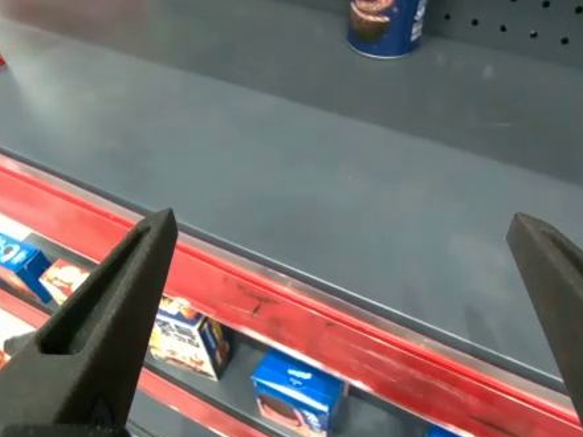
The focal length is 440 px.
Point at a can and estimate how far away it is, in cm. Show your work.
Pixel: (386, 20)
Opposite edges: (349, 29), (422, 29)
Size in the image = 422 - 349 = 73 px
Real size ≈ 6.4 cm
Depth = focal length * real size / size in the image = 440 * 6.4 / 73 = 38.6 cm
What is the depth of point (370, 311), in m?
0.24
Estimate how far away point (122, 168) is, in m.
0.29
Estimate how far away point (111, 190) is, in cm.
28.0
